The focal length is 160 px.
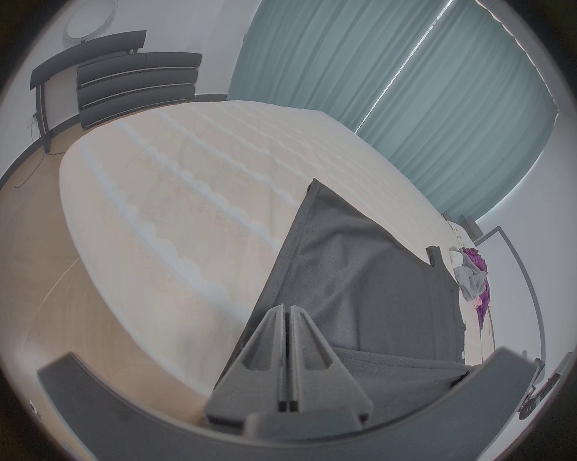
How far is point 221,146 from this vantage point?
22.8 centimetres

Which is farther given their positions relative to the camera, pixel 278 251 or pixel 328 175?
pixel 328 175

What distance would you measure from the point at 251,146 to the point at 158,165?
0.163 metres

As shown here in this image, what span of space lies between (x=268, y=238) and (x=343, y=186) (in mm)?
232

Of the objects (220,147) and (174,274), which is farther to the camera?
(220,147)

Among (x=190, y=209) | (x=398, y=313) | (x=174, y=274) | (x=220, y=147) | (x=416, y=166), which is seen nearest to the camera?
(x=174, y=274)

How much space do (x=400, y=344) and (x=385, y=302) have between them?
61 millimetres

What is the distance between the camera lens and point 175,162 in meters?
0.167

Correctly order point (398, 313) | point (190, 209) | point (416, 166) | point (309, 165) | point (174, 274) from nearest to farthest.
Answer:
point (174, 274)
point (190, 209)
point (398, 313)
point (309, 165)
point (416, 166)

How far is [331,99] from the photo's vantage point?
1198mm

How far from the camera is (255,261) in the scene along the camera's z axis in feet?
0.474

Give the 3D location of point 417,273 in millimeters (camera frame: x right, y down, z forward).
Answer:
(272, 90, 259)

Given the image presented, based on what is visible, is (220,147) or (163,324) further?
(220,147)

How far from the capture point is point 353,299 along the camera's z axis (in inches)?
6.26

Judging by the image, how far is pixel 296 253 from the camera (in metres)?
0.165

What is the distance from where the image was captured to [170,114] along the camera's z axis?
219mm

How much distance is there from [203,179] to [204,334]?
0.166 metres

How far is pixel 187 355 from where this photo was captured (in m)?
0.081

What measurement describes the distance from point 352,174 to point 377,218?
146 mm

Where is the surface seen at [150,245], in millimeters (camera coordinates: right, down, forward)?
(-119, 13, 108)

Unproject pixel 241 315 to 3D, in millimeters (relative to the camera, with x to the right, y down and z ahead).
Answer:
(-37, 68, 113)

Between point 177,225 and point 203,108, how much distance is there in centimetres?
34.0

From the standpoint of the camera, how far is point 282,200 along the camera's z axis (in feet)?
0.689
